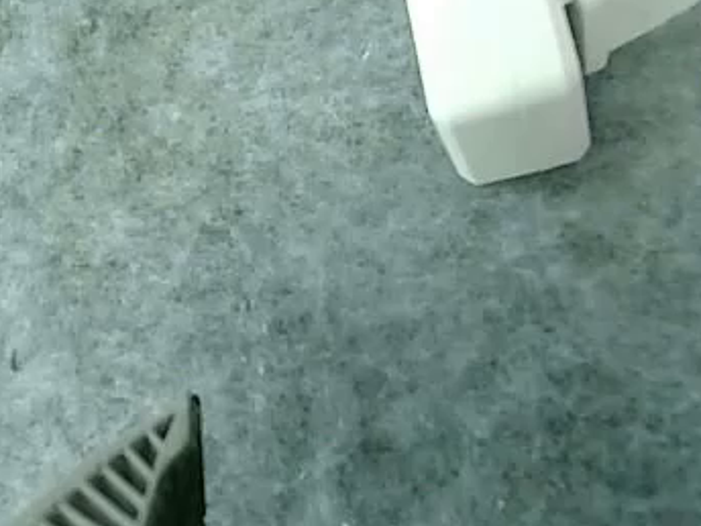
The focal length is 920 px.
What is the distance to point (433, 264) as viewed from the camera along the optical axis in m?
0.148

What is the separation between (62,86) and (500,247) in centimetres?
8.9

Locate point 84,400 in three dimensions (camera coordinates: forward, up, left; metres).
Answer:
(0.156, -0.024, 0.046)

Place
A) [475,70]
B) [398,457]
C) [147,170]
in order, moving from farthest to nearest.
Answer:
[147,170]
[398,457]
[475,70]

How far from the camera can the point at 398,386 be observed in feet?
0.475

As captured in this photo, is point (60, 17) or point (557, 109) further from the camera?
point (60, 17)

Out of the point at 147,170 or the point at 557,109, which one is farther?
the point at 147,170

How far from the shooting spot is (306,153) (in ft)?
0.518

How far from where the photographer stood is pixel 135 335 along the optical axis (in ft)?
0.515

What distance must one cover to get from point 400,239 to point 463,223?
1.0cm

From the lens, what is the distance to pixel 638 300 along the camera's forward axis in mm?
140

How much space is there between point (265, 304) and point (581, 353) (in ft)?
0.167

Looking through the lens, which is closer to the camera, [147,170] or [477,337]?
[477,337]

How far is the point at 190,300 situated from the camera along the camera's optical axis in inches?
6.15

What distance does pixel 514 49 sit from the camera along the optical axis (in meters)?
0.119

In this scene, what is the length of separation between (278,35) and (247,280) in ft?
0.148

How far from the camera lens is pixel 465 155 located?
135 mm

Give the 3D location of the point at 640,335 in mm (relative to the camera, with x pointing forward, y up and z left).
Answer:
(138, -11, -43)

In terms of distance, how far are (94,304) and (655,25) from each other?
10.2 cm

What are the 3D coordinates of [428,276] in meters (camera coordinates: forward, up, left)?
(0.148, -0.002, -0.013)

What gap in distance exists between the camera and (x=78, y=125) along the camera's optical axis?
0.558 feet

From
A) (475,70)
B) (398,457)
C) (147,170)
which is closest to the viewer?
(475,70)

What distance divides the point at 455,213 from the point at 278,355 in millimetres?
37
